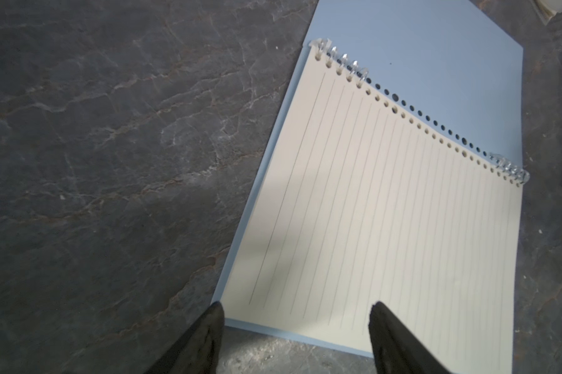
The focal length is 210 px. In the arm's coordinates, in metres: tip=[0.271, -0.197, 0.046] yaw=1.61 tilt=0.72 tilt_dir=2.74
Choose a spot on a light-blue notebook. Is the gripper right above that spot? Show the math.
Light-blue notebook: pixel (390, 211)
Spot straight below the gripper: (276, 286)
Offset right in the image ~ 0.091 m
Offset up in the image ~ 0.045 m
Image right, in the arm's axes = (cos(yaw), sin(yaw)) = (cos(1.61), sin(1.61)) = (-0.039, 0.999)
Image up, in the arm's axes = (-sin(yaw), cos(yaw)) = (-0.999, -0.039)
Move = offset right * image right + offset up * image up = 0.091 * (-0.039, 0.999) + 0.045 * (-0.999, -0.039) = (-0.049, 0.089) m
New position = tip + move = (0.271, -0.197) + (-0.049, 0.089) = (0.222, -0.108) m
Distance to move = sqrt((-0.049)**2 + 0.089**2) = 0.102 m
Lined up (within 0.02 m)? 0.102 >= 0.02, so no
